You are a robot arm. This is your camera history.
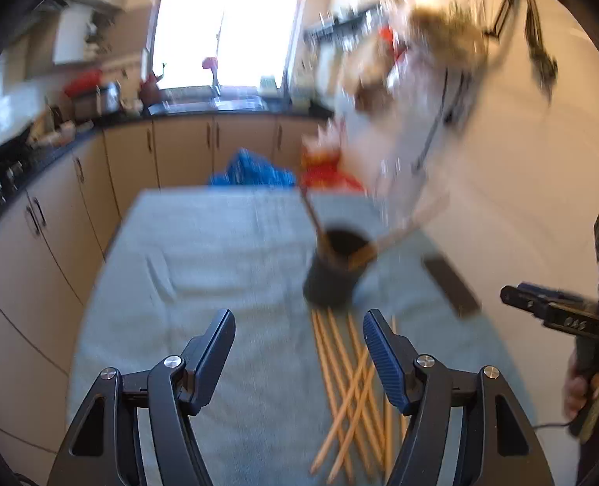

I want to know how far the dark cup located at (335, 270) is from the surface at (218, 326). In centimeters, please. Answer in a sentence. Taking depth into account, the dark cup located at (335, 270) and the surface at (218, 326) are 20 centimetres apart.
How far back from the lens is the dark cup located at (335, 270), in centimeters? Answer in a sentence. The scene depth at the dark cup located at (335, 270) is 28 centimetres.
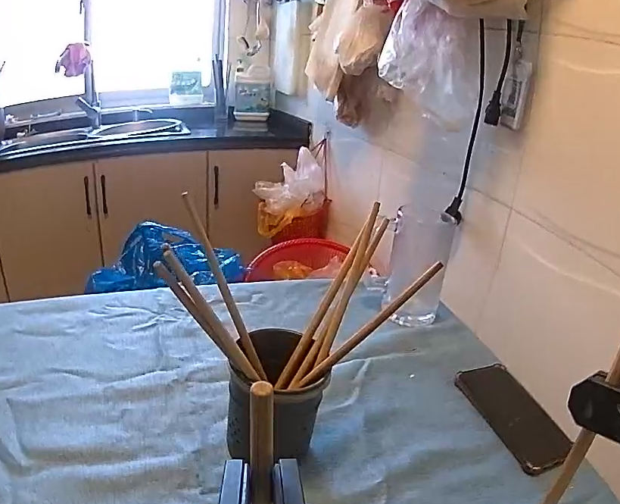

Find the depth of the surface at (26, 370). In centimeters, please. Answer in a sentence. Looking through the camera, the surface at (26, 370) is about 44 centimetres away.
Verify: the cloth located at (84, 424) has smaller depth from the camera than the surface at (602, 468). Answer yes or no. Yes.
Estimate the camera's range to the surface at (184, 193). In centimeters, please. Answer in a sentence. The distance from the camera to the surface at (184, 193) is 147 centimetres.
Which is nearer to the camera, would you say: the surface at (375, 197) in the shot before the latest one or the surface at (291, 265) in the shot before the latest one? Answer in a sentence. Weighing the surface at (375, 197) in the shot before the latest one against the surface at (291, 265) in the shot before the latest one for camera distance, the nearer is the surface at (291, 265) in the shot before the latest one.
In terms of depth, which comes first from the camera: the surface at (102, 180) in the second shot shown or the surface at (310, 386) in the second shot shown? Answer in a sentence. Comparing the surface at (102, 180) in the second shot shown and the surface at (310, 386) in the second shot shown, the smaller distance from the camera belongs to the surface at (310, 386) in the second shot shown.
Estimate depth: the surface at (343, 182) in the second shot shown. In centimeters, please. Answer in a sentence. From the look of it, the surface at (343, 182) in the second shot shown is 133 centimetres from the camera.
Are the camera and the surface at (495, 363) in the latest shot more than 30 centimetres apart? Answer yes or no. Yes.
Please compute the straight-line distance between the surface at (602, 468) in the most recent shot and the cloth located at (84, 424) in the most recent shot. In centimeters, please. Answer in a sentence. From the surface at (602, 468) in the most recent shot to the cloth located at (84, 424) in the most recent shot it is 66 centimetres.
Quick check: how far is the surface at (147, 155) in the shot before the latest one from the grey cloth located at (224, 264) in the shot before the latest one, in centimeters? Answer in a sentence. Taking depth into account, the surface at (147, 155) in the shot before the latest one and the grey cloth located at (224, 264) in the shot before the latest one are 126 centimetres apart.
